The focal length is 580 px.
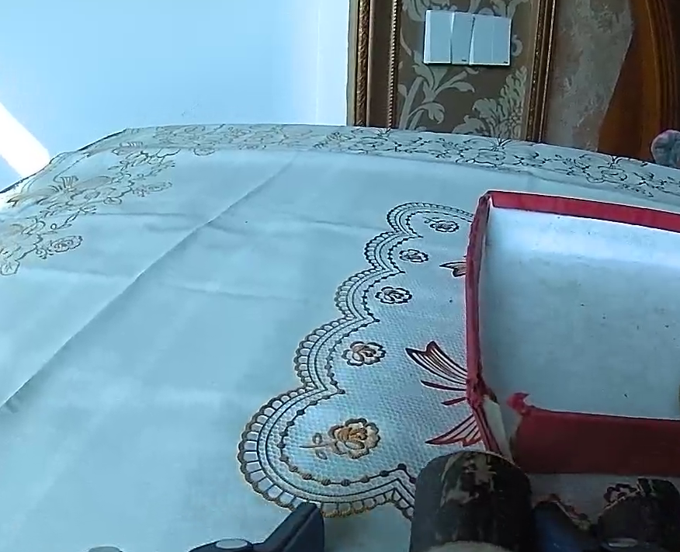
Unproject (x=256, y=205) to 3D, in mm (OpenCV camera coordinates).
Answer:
(-59, -51, 408)

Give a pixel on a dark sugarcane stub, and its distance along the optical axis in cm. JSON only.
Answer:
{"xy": [473, 532], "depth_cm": 11.4}

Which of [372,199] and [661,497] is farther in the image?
[372,199]

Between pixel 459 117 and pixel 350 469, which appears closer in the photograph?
pixel 350 469

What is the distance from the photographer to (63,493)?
0.17 meters

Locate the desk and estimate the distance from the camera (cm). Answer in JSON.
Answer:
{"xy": [85, 326], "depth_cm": 27.0}

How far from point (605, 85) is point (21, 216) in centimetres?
114.7

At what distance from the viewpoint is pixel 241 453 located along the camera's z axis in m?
0.19

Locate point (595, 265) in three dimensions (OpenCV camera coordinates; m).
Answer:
(0.148, -0.010, 0.317)

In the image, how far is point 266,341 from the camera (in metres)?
0.25

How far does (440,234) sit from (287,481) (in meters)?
0.22

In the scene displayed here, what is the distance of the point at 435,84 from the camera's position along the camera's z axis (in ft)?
2.95

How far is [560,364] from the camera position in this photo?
232mm

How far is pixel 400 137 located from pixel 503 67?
1.535ft

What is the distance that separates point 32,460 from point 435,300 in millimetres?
196

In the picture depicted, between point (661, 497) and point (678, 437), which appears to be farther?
point (678, 437)

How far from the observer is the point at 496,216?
32.6cm

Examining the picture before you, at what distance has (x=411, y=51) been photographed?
85.6 cm

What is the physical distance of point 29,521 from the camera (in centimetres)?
16.2
